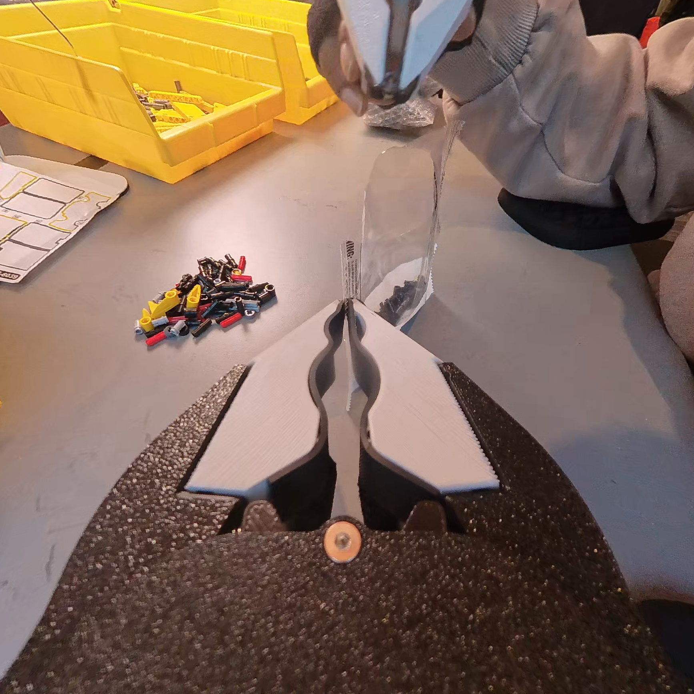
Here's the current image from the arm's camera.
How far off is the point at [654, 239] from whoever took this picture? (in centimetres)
34.7

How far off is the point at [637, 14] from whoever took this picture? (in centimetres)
73.2

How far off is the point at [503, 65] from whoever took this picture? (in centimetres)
24.4

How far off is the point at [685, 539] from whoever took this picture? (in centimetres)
17.0

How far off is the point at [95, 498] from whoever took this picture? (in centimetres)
16.8

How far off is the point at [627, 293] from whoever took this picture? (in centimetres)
28.6

